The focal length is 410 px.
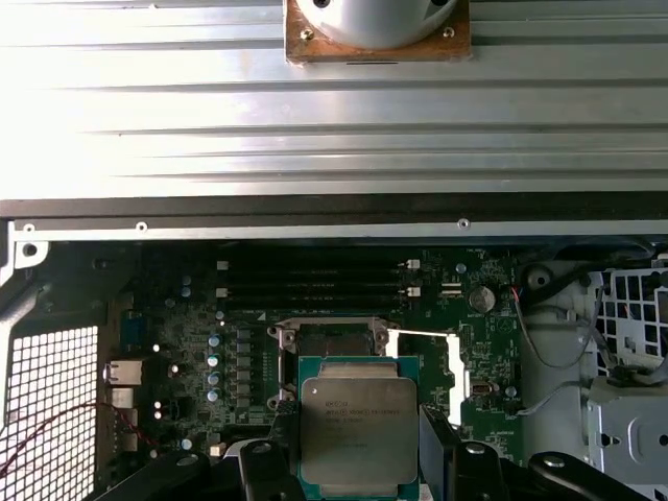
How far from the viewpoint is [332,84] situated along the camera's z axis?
357mm

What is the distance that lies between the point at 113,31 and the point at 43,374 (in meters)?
0.300

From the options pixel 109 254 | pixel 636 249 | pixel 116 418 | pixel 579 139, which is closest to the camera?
pixel 109 254

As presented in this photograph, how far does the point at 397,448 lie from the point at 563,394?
0.244 m

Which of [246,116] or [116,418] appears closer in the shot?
[116,418]

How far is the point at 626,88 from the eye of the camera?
0.354m

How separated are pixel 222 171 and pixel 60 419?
8.39 inches

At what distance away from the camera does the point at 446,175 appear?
13.79 inches

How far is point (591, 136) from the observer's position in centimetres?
35.1

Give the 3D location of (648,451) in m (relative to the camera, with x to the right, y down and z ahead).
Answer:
(0.177, 0.111, 0.230)

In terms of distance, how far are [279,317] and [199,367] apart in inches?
2.86

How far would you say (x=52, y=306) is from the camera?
0.216 metres

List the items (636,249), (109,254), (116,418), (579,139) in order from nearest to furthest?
(109,254), (636,249), (116,418), (579,139)

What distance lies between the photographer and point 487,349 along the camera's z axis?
31.7cm

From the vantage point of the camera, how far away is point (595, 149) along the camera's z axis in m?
0.350

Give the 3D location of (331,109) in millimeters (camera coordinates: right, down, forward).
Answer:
(-3, -126, 355)

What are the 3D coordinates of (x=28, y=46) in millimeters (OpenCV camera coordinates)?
(-273, -187, 365)

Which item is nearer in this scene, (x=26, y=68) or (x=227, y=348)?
(x=227, y=348)

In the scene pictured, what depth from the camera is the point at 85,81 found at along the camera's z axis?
361 millimetres

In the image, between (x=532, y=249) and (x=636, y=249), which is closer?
(x=636, y=249)

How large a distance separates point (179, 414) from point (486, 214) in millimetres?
264

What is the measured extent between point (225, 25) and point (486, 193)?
30.6 cm

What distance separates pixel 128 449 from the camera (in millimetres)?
302
